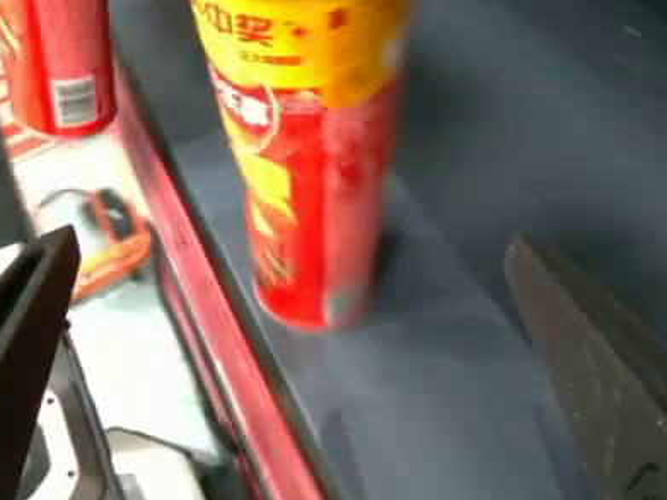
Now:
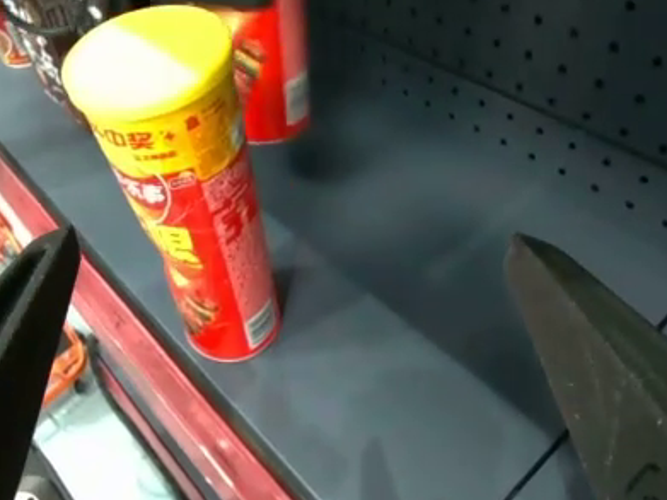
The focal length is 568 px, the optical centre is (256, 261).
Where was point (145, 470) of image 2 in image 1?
[181, 373]
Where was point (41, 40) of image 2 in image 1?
out of view
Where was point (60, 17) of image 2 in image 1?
out of view
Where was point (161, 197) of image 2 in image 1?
[265, 119]
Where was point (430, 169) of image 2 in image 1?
[604, 154]
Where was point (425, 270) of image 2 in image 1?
hidden
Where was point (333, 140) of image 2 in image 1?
[487, 88]
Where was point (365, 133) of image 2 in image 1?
[530, 88]
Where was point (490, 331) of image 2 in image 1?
hidden
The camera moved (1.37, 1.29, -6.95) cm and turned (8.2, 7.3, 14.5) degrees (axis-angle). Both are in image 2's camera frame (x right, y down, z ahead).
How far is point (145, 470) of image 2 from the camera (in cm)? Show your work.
In image 1: (181, 373)
Lens distortion: small
With the camera's turn undone = (181, 373) rotated by (-8.2, -7.3, -14.5) degrees = (145, 489)
Parallax in y = 489 - 470 = 19 px
Pixels from centre = 489 - 261 = 228 px
Depth = (focal length × move down - pixels from centre × move ahead) / parallax = (568 × 1.29 - 228 × (-6.95)) / 19 = (732.72 - (-1584.6)) / 19 = 2317.32 / 19 = 122.0 cm
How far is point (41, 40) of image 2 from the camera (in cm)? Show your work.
In image 1: out of view, so can't triangulate
Estimated depth ≈ 47.6 cm
